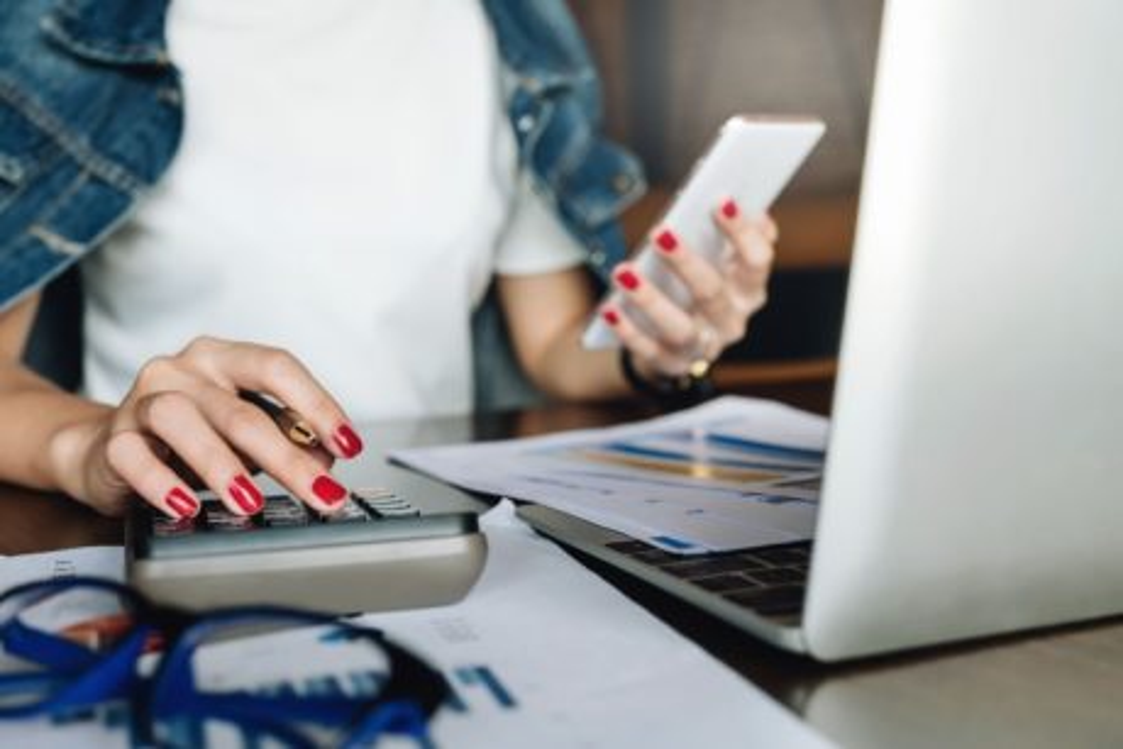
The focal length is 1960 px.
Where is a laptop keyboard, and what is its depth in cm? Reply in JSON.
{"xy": [736, 574], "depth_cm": 80.9}
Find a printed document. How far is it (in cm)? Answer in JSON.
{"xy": [660, 476], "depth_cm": 104.0}
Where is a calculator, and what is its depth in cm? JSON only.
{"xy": [306, 555], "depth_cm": 76.1}
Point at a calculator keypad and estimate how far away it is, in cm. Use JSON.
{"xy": [286, 513], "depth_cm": 83.9}
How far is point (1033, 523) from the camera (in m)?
0.72
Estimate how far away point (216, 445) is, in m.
0.86
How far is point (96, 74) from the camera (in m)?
1.34
